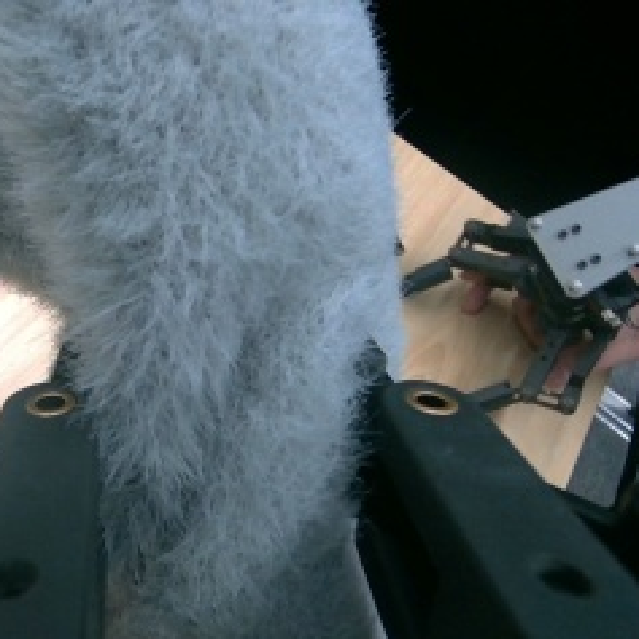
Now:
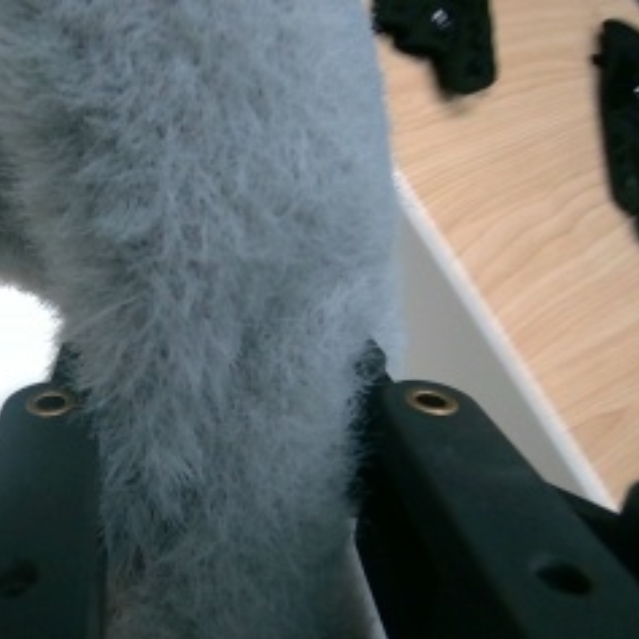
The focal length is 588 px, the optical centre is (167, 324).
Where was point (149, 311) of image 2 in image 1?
moved
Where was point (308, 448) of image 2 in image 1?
moved
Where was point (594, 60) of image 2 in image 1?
hidden
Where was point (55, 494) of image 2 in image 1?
on the gripper
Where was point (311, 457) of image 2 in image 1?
moved
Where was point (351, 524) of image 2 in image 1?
moved
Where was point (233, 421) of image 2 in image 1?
moved
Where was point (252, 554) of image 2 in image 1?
moved
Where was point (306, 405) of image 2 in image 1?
moved
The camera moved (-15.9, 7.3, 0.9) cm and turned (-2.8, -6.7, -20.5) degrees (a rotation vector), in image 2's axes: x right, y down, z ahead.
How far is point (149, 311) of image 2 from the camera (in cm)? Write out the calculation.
Match in image 1: it moved, so can't triangulate
Depth by eye ≈ 7.7 cm
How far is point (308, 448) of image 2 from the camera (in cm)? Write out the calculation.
Match in image 1: it moved, so can't triangulate
Depth by eye ≈ 7.7 cm
